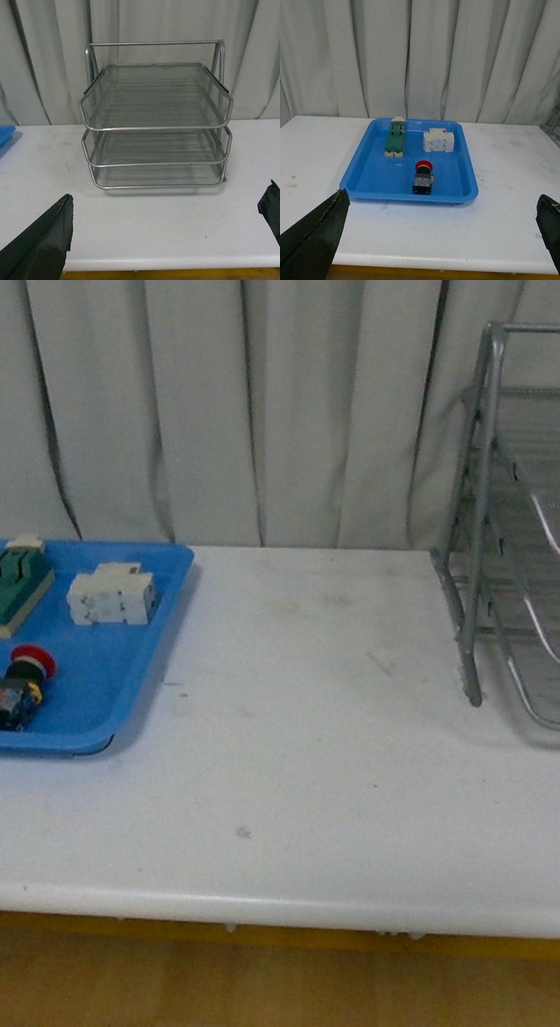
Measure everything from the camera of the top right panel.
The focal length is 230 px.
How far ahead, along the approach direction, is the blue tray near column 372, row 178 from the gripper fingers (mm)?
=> 325mm.
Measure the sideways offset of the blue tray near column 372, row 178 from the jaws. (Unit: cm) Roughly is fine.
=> For the blue tray near column 372, row 178: 11cm to the left.
